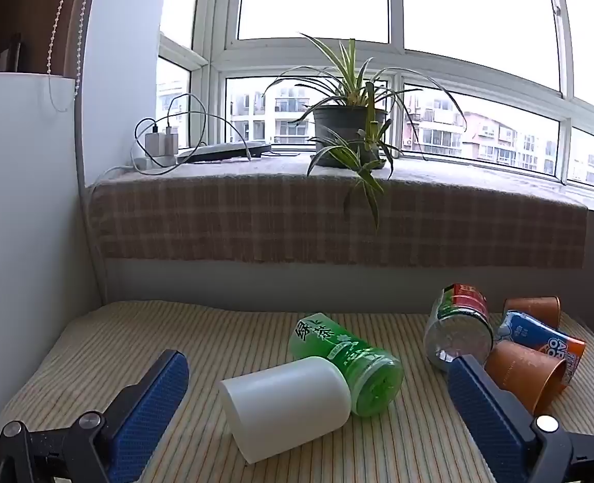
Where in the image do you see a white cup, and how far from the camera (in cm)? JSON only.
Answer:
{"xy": [284, 406], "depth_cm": 20.5}

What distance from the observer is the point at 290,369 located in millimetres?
235

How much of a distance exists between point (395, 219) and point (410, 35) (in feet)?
3.281

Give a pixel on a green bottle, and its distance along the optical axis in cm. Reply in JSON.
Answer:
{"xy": [349, 362], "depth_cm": 25.8}

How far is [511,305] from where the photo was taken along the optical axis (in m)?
0.360

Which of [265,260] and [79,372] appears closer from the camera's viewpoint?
[79,372]

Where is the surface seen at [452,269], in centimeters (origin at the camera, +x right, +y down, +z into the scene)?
(24.5, 4.1, 45.7)

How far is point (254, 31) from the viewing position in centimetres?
100.0

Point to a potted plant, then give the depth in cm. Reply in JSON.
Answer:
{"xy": [350, 115], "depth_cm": 51.4}

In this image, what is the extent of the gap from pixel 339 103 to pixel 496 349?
1.560 feet

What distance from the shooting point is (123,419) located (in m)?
0.063

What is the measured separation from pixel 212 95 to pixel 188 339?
96.3 cm

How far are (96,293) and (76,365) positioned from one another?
0.229 meters

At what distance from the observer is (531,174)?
3.621 feet

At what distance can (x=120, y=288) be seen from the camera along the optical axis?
0.495 meters

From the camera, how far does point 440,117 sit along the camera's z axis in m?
1.102

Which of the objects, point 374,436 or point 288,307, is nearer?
point 374,436

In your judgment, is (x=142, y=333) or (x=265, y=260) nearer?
(x=142, y=333)

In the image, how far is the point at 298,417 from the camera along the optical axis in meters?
0.206

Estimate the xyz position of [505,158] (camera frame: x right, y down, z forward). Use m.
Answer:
(0.894, -0.382, 1.126)
